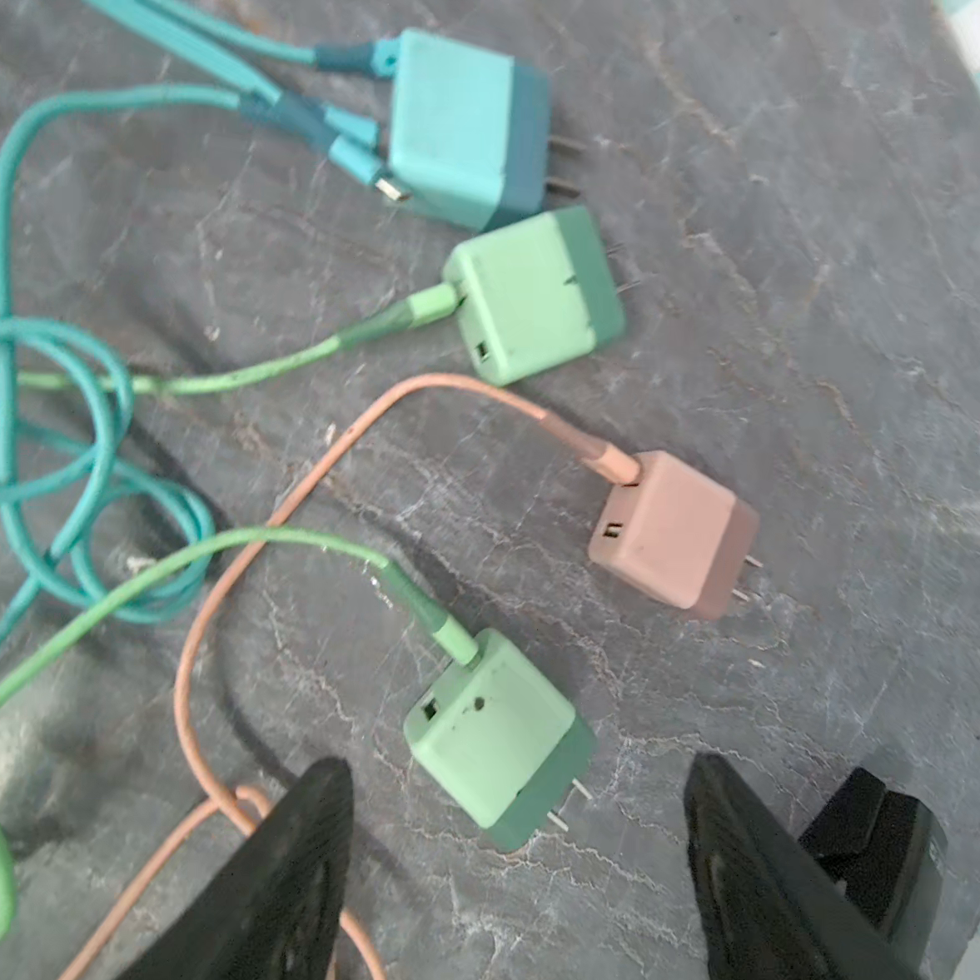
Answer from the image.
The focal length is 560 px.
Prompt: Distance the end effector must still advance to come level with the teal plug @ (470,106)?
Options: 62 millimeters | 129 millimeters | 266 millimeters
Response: 129 millimeters

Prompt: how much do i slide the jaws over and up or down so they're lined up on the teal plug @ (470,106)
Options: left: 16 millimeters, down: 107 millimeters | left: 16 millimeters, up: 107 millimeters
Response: left: 16 millimeters, up: 107 millimeters

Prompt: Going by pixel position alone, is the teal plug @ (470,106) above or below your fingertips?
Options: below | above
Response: above

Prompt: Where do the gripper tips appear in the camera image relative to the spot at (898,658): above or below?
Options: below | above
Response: below

